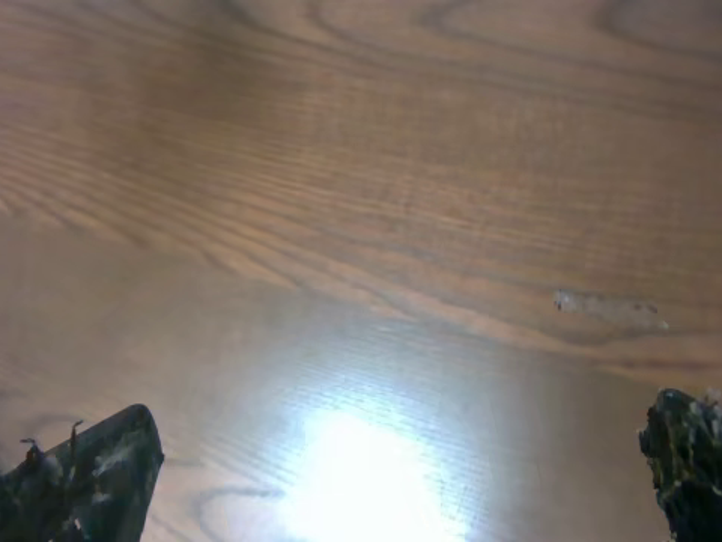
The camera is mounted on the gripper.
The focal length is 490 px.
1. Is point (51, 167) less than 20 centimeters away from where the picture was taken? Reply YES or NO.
NO
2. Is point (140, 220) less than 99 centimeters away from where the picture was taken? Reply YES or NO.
YES
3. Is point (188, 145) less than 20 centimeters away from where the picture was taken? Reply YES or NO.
NO
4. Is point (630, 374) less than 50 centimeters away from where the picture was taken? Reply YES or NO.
YES
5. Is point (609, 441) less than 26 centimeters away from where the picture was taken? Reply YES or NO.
NO
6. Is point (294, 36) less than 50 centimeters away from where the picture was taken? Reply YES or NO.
YES
